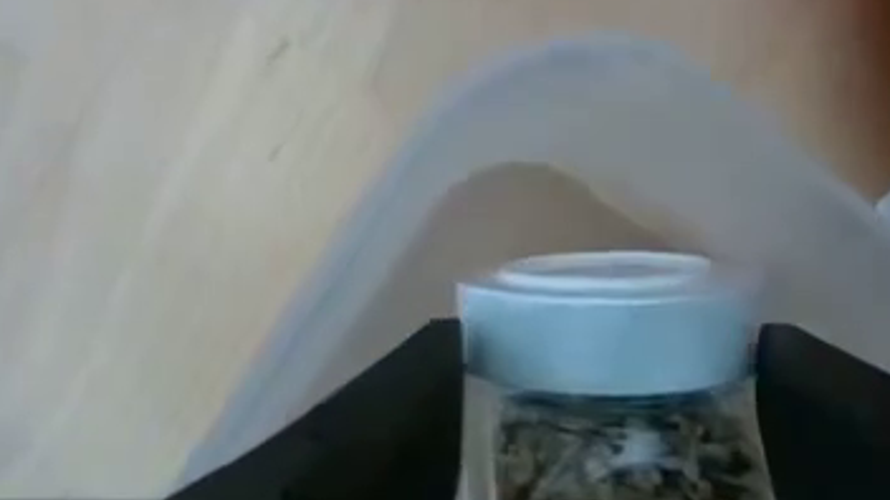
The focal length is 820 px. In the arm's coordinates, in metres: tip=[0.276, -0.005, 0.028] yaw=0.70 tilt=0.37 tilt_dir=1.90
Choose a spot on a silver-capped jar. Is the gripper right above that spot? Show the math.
Silver-capped jar: at (615, 420)
Going straight down, the gripper lands at: (591, 362)
Error right in the picture: about -0.001 m
Error up in the picture: about -0.004 m
Picture right, in the arm's axes = (cos(yaw), sin(yaw)) = (cos(0.70), sin(0.70)) = (0.765, 0.644)
Picture up, in the arm's axes = (-sin(yaw), cos(yaw)) = (-0.644, 0.765)
Move = error right * picture right + error up * picture up = -0.001 * (0.765, 0.644) + (-0.004) * (-0.644, 0.765) = (0.002, -0.004) m
New position = tip + move = (0.276, -0.005) + (0.002, -0.004) = (0.278, -0.009) m
Distance to move = sqrt(0.002^2 + (-0.004)^2) = 0.004 m
Lined up (within 0.02 m)? 0.004 < 0.02, so yes
